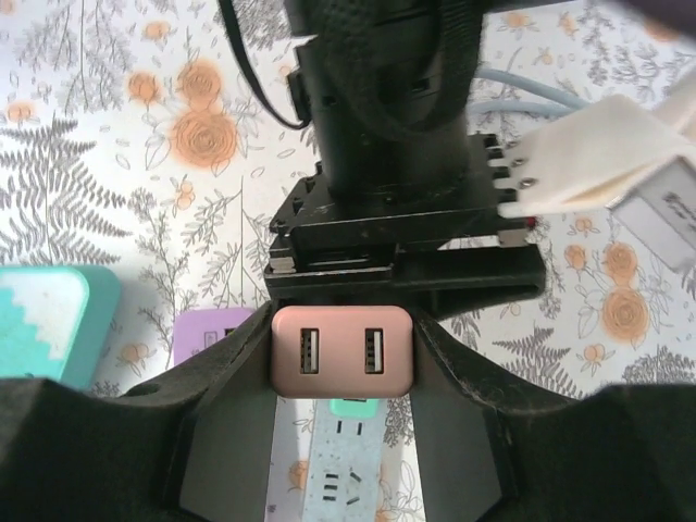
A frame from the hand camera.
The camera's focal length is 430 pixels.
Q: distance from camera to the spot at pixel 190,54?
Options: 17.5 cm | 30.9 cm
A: 30.9 cm
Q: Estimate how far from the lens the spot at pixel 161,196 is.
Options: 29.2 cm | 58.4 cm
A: 29.2 cm
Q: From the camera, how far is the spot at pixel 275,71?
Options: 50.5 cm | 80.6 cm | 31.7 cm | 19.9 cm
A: 31.7 cm
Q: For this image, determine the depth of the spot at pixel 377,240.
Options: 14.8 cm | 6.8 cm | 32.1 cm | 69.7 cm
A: 14.8 cm
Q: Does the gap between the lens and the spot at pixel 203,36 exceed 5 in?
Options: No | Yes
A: Yes
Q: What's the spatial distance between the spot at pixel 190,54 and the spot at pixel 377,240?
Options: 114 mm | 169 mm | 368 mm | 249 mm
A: 249 mm
